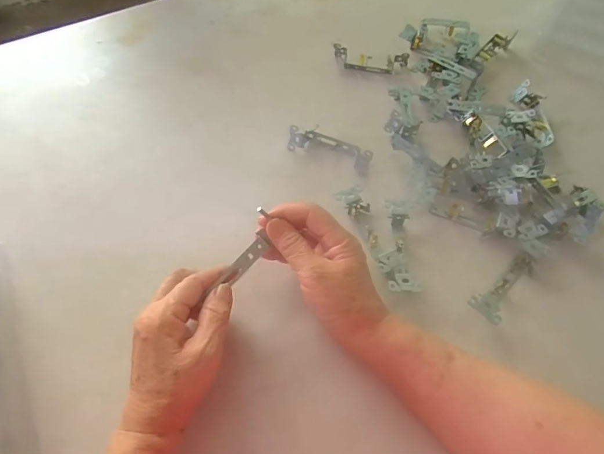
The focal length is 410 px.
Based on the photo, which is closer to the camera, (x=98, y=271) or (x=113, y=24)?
(x=98, y=271)

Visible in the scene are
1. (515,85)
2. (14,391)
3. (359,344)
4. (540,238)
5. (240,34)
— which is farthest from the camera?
(240,34)

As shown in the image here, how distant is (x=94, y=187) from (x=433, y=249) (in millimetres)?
393

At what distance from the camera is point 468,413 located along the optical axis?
1.016 feet

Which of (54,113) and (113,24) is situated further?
(113,24)

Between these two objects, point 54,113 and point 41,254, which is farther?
point 54,113

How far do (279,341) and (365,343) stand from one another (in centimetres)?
9.0

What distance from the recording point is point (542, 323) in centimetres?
39.1

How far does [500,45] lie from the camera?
578mm

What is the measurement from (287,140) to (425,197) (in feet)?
0.61

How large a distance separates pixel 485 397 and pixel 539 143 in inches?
12.85

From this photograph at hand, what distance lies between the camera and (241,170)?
50.2 cm

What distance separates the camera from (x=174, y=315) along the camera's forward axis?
0.32m

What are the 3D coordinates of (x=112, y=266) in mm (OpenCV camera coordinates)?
(-202, 42, 438)

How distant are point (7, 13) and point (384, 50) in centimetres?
231.9

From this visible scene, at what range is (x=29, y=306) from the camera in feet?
1.37

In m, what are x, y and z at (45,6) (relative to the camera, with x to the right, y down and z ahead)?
(-1.341, -1.152, 2.136)

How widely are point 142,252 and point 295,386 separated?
8.60 inches

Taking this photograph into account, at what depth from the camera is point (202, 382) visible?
0.31 m

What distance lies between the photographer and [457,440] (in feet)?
1.04

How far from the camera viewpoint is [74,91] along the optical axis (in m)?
0.57

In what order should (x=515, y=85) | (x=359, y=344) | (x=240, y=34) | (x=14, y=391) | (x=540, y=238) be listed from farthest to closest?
(x=240, y=34) > (x=515, y=85) > (x=540, y=238) > (x=14, y=391) > (x=359, y=344)

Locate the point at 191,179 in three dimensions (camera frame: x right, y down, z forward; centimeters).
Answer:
(-13.3, -5.8, 49.5)
